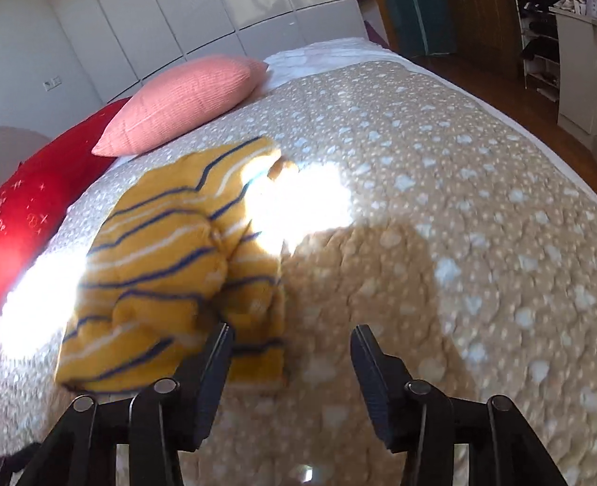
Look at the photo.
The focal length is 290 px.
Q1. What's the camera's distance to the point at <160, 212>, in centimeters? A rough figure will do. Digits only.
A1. 19

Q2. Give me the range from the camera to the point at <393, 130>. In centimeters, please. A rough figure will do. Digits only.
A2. 29

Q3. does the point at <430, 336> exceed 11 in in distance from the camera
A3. Nope

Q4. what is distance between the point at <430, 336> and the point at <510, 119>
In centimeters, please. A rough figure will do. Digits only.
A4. 30

